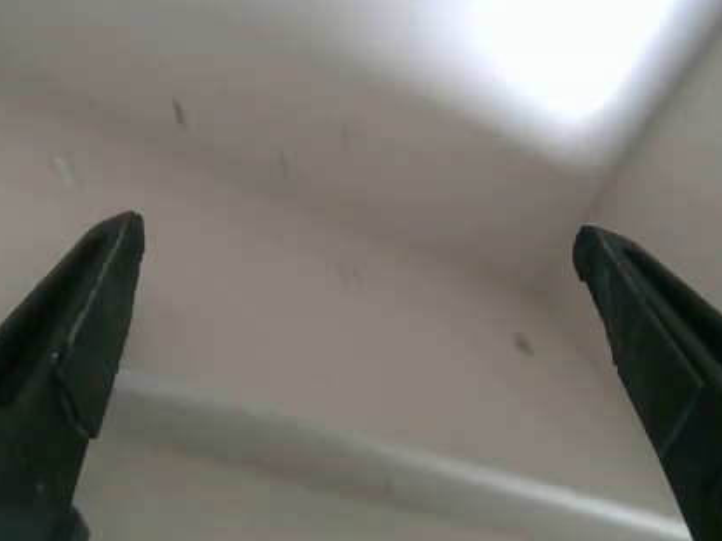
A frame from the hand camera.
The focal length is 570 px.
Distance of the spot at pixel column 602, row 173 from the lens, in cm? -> Approximately 68.6 cm.
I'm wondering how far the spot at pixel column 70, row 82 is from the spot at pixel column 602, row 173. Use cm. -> Roughly 59.6 cm in a straight line.
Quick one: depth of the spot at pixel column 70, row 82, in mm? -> Estimated at 548 mm.
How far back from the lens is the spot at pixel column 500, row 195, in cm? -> Close to 68.2 cm.
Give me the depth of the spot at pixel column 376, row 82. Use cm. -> Its depth is about 59.4 cm.
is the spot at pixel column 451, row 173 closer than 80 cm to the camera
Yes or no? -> Yes.
